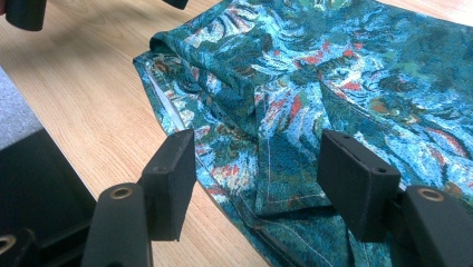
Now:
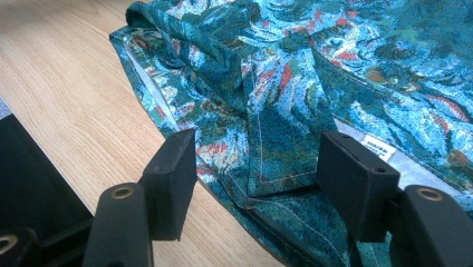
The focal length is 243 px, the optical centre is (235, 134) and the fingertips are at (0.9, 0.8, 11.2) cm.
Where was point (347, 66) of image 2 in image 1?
[352, 96]
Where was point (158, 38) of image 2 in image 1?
[177, 63]
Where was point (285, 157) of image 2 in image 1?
[291, 180]
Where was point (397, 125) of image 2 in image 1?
[397, 156]
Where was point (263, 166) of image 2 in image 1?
[271, 187]
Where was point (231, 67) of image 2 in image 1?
[245, 95]
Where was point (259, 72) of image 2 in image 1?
[271, 101]
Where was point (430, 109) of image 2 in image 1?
[427, 143]
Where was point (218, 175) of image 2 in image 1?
[230, 195]
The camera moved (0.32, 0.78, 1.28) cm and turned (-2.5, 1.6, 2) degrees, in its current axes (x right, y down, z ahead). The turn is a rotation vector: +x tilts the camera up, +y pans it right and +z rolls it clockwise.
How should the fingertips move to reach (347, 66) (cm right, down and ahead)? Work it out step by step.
Match in image 1: (352, 96)
Lens distortion: small
Without the rotation = (352, 96) rotated by (2.5, -1.6, -2) degrees = (343, 82)
Shift in y = 82 - 66 = 16 px
Pixels from centre = 82 - 134 = -52 px
Depth = (focal length * move down - pixels from centre * move ahead) / shift = (243 * 0.78 - (-52) * 1.28) / 16 = (189.54 - (-66.56)) / 16 = 256.1 / 16 = 16.0 cm
Right of the camera = (x - centre x) * depth / focal length = (347 - 235) * 16.0 / 243 = 7.4 cm
Down from the camera = (y - centre y) * depth / focal length = (66 - 134) * 16.0 / 243 = -4.5 cm
From the fingertips = (right, down, depth) - fingertips = (7.4, -4.5, 16.0) - (0.9, 0.8, 11.2) = (6.5, -5.3, 4.8) cm
Between the fingers? no
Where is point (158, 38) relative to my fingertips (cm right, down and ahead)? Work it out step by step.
Match in image 1: (177, 63)
Lens distortion: small
Without the rotation = (177, 63) rotated by (2.5, -1.6, -2) degrees = (166, 53)
Shift in y = 53 - 38 = 15 px
Pixels from centre = 53 - 134 = -81 px
Depth = (focal length * move down - pixels from centre * move ahead) / shift = (243 * 0.78 - (-81) * 1.28) / 15 = (189.54 - (-103.68)) / 15 = 293.22 / 15 = 19.5 cm
Right of the camera = (x - centre x) * depth / focal length = (158 - 235) * 19.5 / 243 = -6.2 cm
Down from the camera = (y - centre y) * depth / focal length = (38 - 134) * 19.5 / 243 = -7.7 cm
From the fingertips = (right, down, depth) - fingertips = (-6.2, -7.7, 19.5) - (0.9, 0.8, 11.2) = (-7.1, -8.5, 8.3) cm
Between the fingers? no
